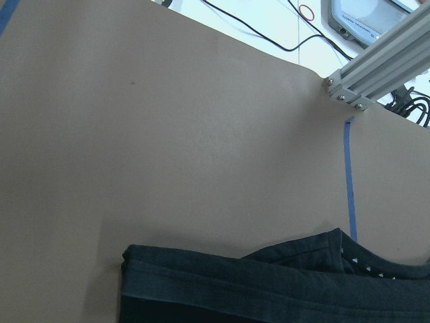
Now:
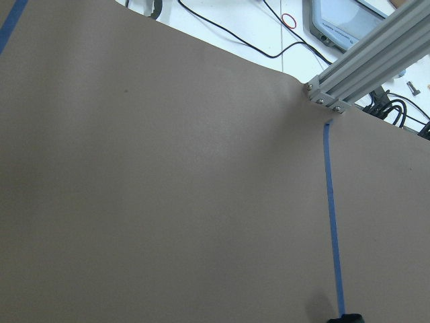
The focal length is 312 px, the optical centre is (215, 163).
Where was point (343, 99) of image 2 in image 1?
[366, 96]
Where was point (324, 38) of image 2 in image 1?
[344, 31]
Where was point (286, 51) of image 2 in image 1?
[303, 44]
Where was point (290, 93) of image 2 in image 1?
[309, 88]
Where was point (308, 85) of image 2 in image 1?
[328, 79]
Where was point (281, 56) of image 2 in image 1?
[298, 49]
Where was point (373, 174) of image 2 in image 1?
[396, 177]
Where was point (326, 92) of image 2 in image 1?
[348, 88]
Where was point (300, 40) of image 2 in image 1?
[318, 32]
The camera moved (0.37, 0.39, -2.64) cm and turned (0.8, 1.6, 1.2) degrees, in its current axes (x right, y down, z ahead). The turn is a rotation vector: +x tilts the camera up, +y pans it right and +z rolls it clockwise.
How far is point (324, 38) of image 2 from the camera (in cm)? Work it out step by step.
Same point in image 1: (344, 31)
Lens distortion: small
Corrected for the turn = (344, 31) rotated by (-0.8, -1.6, -1.2) degrees = (331, 35)
Parallax in x = 331 − 324 = 7 px, too small to triangulate
Depth by eye ≈ 72.5 cm
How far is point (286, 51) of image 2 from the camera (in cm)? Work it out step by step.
Same point in image 1: (303, 44)
Lens distortion: small
Corrected for the turn = (303, 44) rotated by (-0.8, -1.6, -1.2) degrees = (291, 48)
Parallax in x = 291 − 286 = 5 px, too small to triangulate
Depth by eye ≈ 66.1 cm
